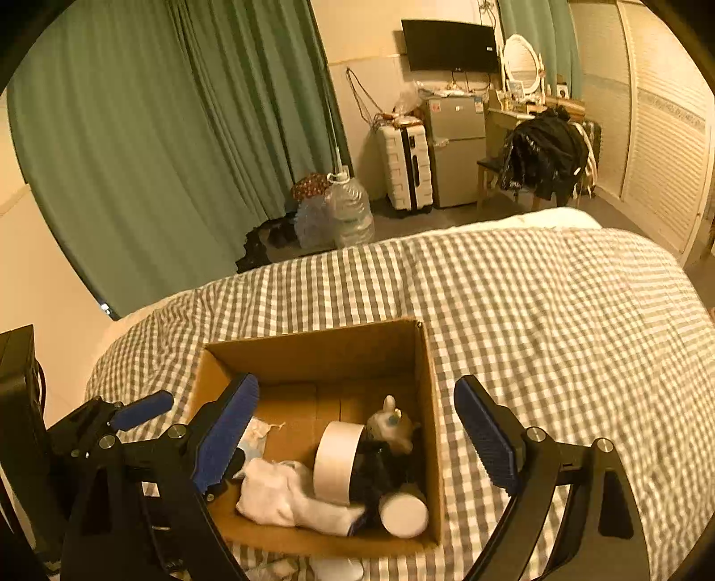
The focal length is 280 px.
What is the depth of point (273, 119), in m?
1.666
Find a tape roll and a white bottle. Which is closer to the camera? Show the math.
Tape roll: pixel (331, 469), depth ~ 18.3 cm
White bottle: pixel (348, 202), depth ~ 145.8 cm
Compare the depths: 18.3 < 145.8
Closer to the camera: tape roll
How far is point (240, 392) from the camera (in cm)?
9.3
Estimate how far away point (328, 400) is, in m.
0.297
